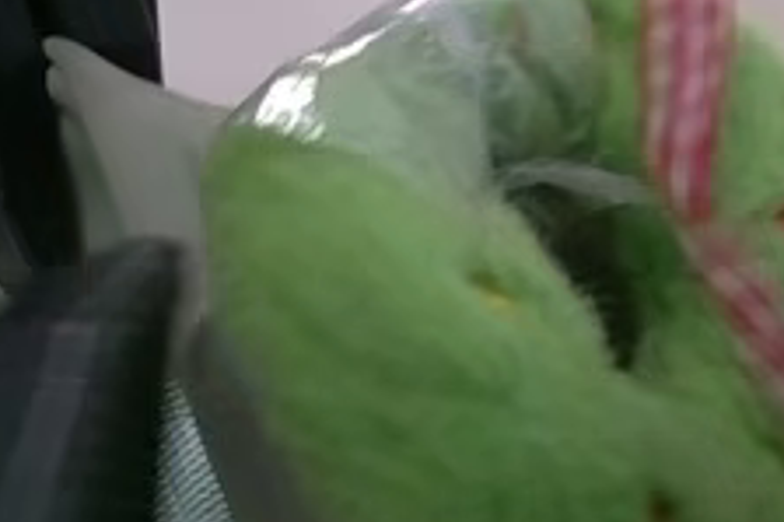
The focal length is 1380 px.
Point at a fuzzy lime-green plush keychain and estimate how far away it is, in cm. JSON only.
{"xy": [512, 401], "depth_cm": 9.6}
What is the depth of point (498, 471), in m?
0.093
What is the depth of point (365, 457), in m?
0.096
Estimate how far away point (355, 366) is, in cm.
9.8
